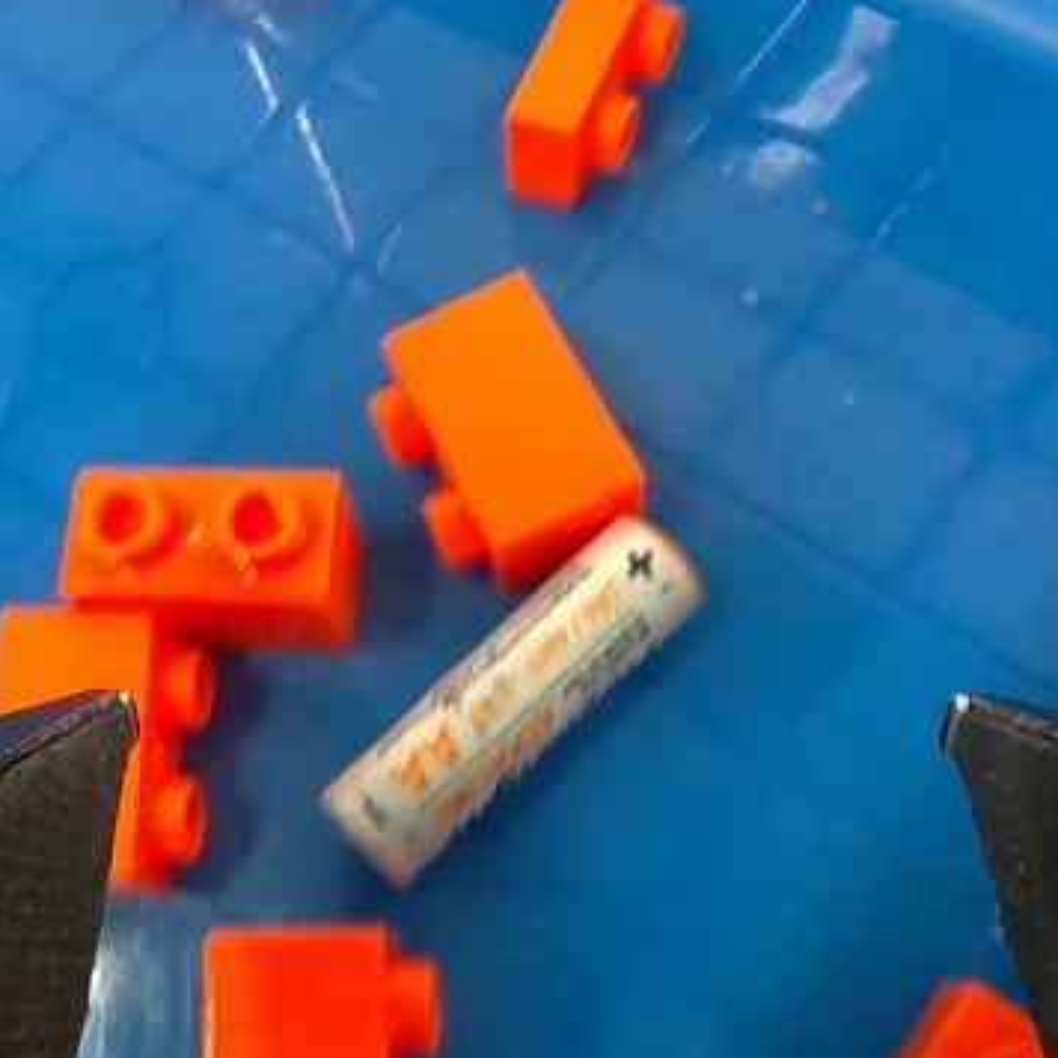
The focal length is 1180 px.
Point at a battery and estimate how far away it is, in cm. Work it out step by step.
Position in the image: (625, 589)
Edge pixels: (358, 845), (672, 545)
Span in pixels = sqrt((672 - 358)**2 + (845 - 545)**2) = 434 px
Physical span ~ 4.9 cm
Depth = focal length * physical span / span in pixels = 1180 * 4.9 / 434 = 13.3 cm
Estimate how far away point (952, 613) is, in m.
0.14
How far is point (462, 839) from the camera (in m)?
0.13
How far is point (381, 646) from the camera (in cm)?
14.5
